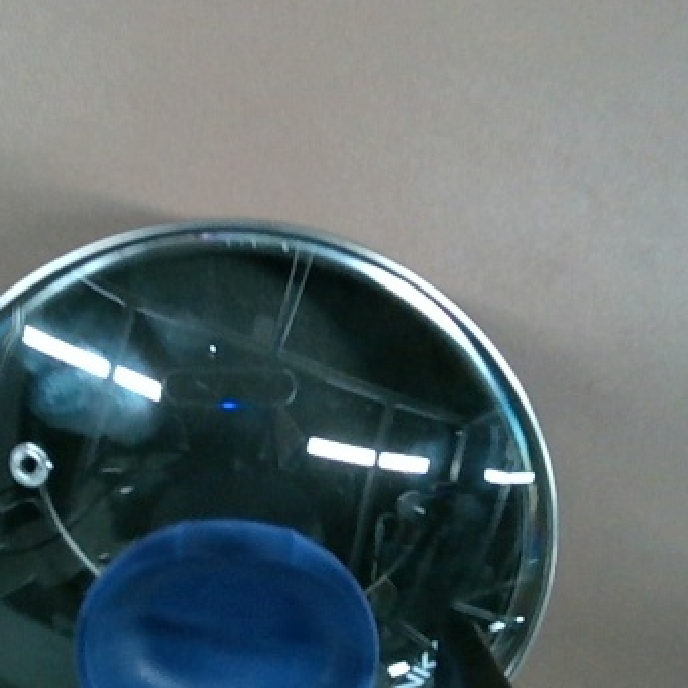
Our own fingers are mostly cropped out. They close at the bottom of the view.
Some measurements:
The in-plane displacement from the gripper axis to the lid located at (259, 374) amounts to 1 centimetre right and 6 centimetres up.
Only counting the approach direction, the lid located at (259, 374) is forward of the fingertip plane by 4 centimetres.
